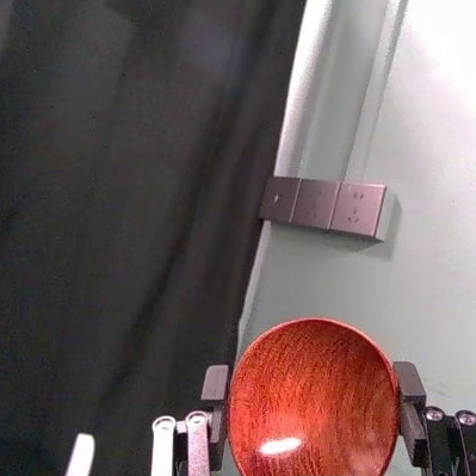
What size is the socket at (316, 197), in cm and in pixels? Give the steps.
True size ≈ 8.5 cm
Opposite edges: (309, 226), (321, 180)
Apparent size = √((321 − 309)² + (226 − 180)²) = 48 px
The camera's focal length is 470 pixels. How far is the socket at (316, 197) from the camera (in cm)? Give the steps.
Depth = focal length × true size / apparent size = 470 × 8.5 / 48 = 83.2 cm
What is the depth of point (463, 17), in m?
0.773
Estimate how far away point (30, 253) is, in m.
0.744
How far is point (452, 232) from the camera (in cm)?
70.8
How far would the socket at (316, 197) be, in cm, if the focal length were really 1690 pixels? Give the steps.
Depth = focal length × true size / apparent size = 1690 × 8.5 / 48 = 299.3 cm
